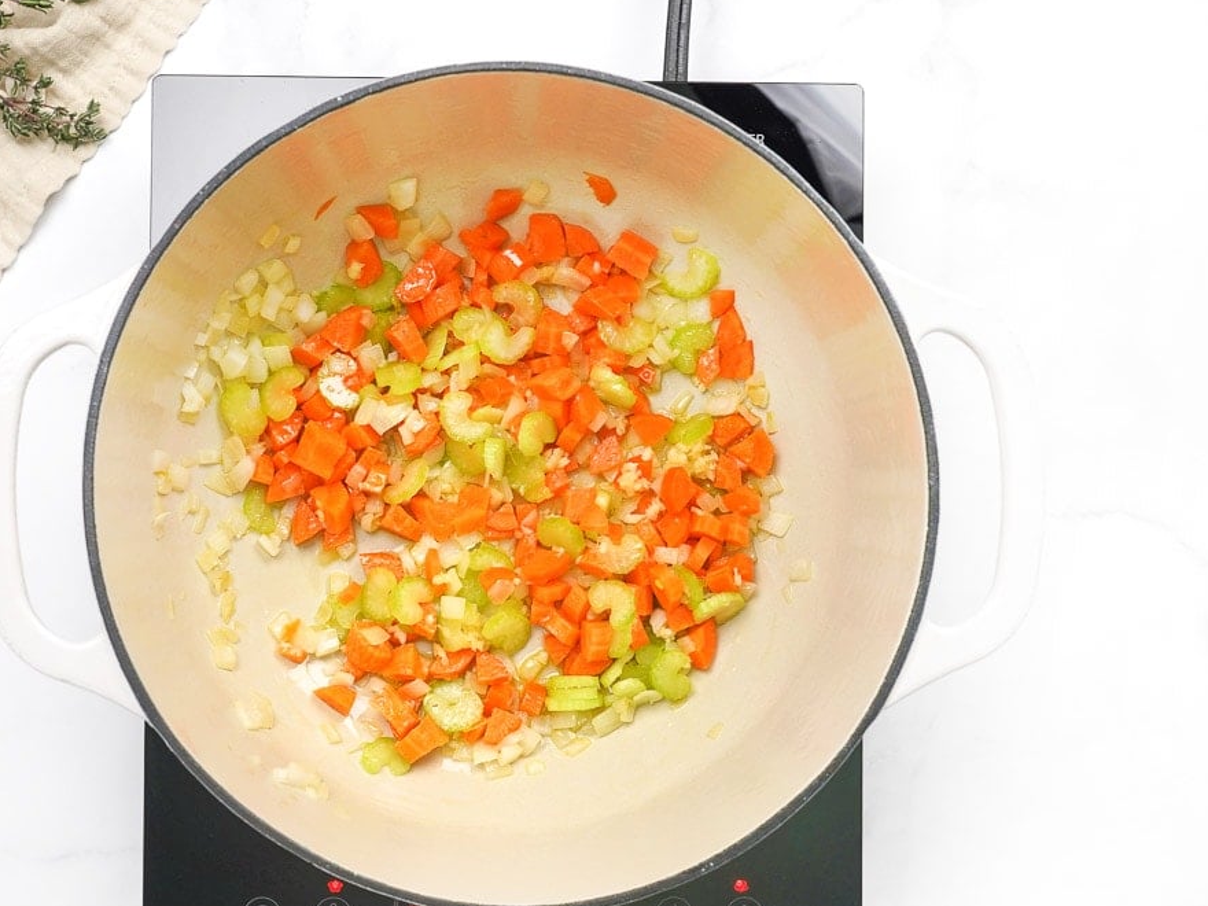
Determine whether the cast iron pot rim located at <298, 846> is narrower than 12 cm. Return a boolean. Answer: false
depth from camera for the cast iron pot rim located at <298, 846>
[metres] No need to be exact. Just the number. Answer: 0.56
